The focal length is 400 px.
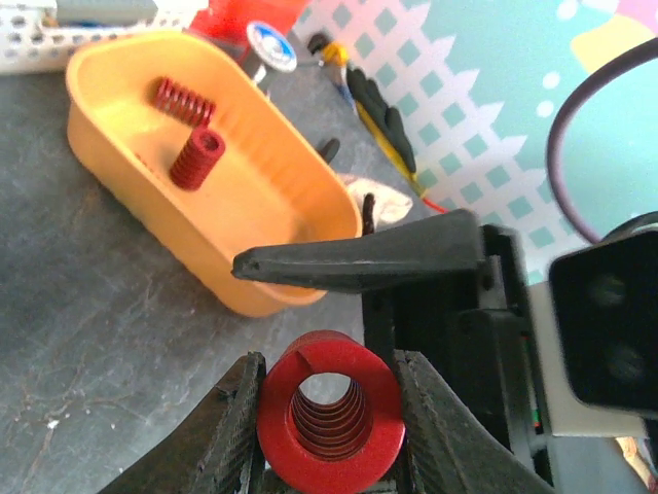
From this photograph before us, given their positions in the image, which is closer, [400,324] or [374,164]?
[400,324]

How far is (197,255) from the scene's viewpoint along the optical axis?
0.967 feet

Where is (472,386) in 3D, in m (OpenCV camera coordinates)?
(0.041, 0.040, 0.118)

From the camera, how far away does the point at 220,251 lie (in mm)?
275

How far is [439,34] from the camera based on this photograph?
1.877 ft

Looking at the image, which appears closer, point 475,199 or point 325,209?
point 325,209

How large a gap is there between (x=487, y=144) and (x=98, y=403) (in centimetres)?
57.6

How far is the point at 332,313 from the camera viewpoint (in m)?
0.399

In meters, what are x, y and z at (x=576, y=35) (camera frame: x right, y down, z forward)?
(0.300, -0.269, 0.493)

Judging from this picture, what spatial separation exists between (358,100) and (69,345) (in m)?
0.505

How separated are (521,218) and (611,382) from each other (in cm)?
58.2

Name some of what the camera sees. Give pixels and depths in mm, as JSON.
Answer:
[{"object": "tray", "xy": [257, 195], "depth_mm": 405}, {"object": "large spring", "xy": [329, 418], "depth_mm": 96}]

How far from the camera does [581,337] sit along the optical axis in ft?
0.317

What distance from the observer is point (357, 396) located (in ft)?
0.306

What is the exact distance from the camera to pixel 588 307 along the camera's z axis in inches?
3.73

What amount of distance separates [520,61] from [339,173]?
290mm

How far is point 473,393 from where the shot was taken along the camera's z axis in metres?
0.117

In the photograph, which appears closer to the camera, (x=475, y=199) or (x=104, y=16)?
(x=104, y=16)
